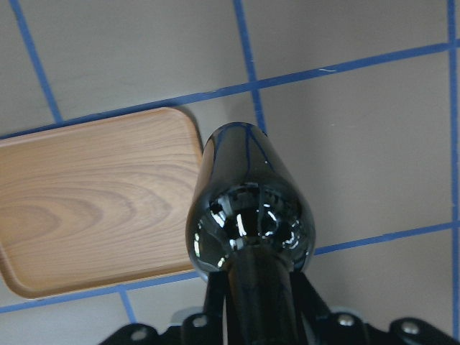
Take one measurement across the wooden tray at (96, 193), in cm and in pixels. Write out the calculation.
Physical size ≈ 22.8 cm
Opposite edges: (85, 123), (114, 283)
Size in the image = √((114 - 85)² + (283 - 123)²) = 163 px
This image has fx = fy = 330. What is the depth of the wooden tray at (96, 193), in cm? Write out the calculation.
Depth = focal length · physical size / size in the image = 330 · 22.8 / 163 = 46.2 cm
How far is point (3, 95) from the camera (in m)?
0.400
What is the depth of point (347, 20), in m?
0.387
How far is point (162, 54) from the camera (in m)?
0.392
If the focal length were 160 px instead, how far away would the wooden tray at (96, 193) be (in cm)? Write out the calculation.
Depth = focal length · physical size / size in the image = 160 · 22.8 / 163 = 22.4 cm
